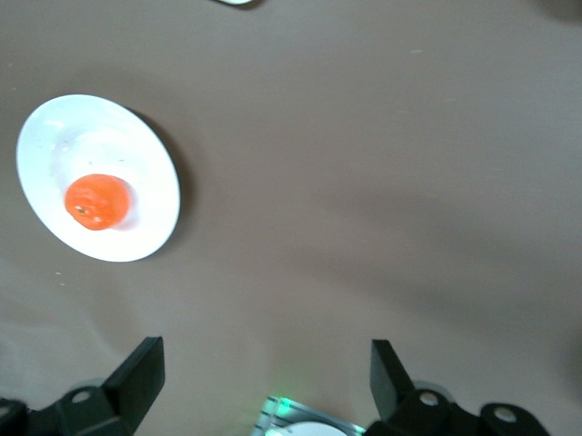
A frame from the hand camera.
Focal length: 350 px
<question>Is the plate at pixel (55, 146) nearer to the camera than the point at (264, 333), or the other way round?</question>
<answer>the plate at pixel (55, 146)</answer>
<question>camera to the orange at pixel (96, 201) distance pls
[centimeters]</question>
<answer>44.2 centimeters</answer>
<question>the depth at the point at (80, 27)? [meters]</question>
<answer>0.422 meters</answer>
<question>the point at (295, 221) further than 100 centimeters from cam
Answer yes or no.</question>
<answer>no</answer>
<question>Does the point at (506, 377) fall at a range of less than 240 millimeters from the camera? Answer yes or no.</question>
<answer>no</answer>
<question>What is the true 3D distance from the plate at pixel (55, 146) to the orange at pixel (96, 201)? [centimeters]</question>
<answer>10.5 centimeters</answer>
